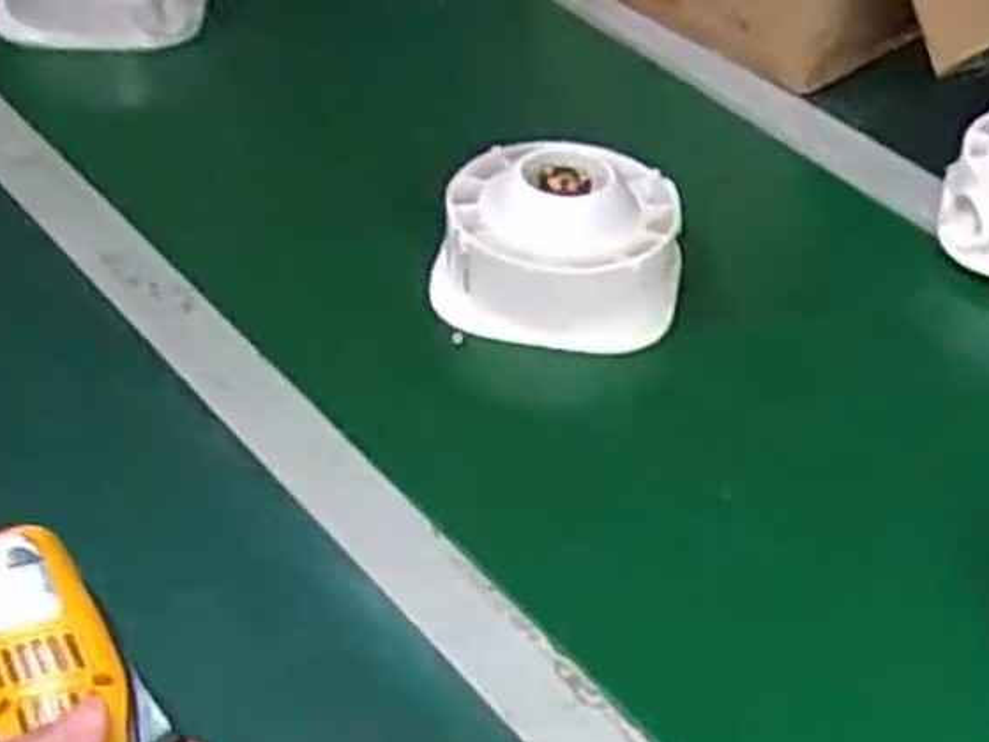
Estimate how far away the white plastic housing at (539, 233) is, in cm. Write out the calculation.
Edges: (432, 263), (682, 262)
Actual size ≈ 14.0 cm
Size in pixels = √((682 − 432)² + (263 − 262)²) = 250 px
Focal length ≈ 1320 px
Depth = focal length × actual size ÷ size in pixels = 1320 × 14.0 ÷ 250 = 73.9 cm
